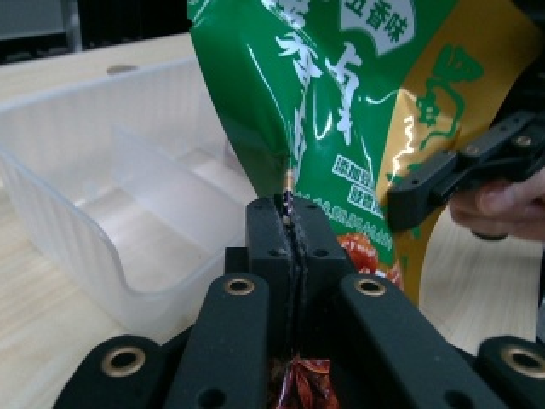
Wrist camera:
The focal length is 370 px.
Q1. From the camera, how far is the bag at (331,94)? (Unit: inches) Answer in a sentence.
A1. Measured from the camera, the bag at (331,94) is 5.4 inches away.

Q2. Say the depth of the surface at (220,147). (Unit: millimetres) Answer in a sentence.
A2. The surface at (220,147) is at a depth of 359 millimetres.

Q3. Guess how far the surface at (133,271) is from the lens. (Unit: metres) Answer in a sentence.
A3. From the viewpoint of this photo, the surface at (133,271) is 0.247 metres away.

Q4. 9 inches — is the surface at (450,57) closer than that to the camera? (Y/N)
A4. Y

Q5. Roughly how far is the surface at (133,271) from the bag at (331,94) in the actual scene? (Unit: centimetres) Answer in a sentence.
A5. The bag at (331,94) lies at a distance from the surface at (133,271) of about 18.2 centimetres.

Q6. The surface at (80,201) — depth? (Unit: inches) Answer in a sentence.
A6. The surface at (80,201) has a depth from the camera of 11.0 inches.

